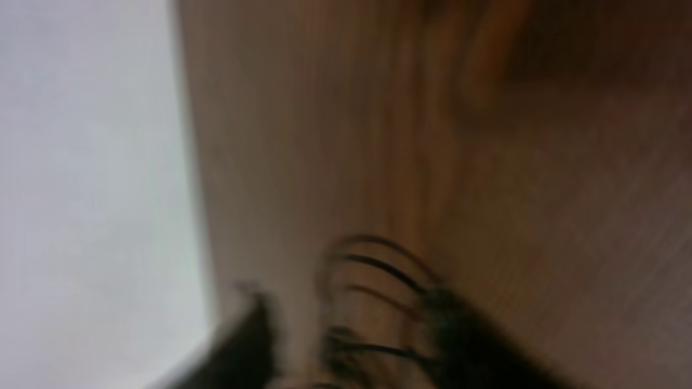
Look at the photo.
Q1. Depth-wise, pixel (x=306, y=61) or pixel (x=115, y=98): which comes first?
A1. pixel (x=306, y=61)

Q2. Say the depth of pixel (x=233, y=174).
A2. ~39.7 cm

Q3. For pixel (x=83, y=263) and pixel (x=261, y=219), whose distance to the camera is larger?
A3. pixel (x=83, y=263)

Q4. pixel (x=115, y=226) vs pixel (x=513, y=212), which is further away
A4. pixel (x=115, y=226)

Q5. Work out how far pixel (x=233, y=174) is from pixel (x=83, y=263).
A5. ~25.9 cm

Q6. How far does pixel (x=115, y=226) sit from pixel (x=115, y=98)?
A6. ~17.9 cm

